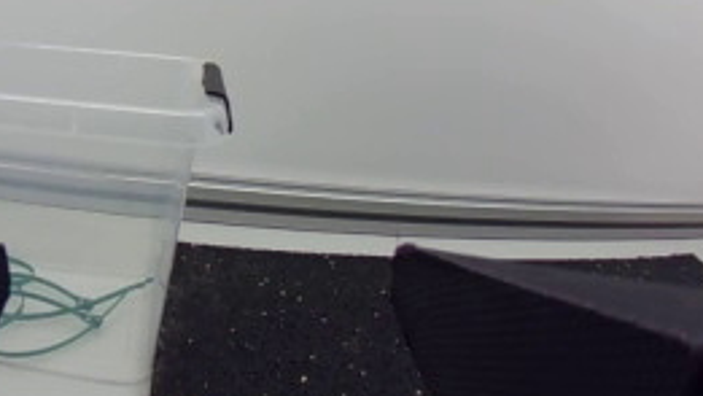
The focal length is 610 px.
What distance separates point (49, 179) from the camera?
28 centimeters, roughly.

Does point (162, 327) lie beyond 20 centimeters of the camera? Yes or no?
Yes.

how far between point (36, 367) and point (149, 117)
About 19 centimeters.

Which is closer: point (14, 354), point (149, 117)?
Point (149, 117) is closer to the camera.

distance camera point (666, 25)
That's 71 centimeters.

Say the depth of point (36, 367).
Maybe 33 centimeters.

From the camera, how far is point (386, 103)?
That's 65 centimeters.

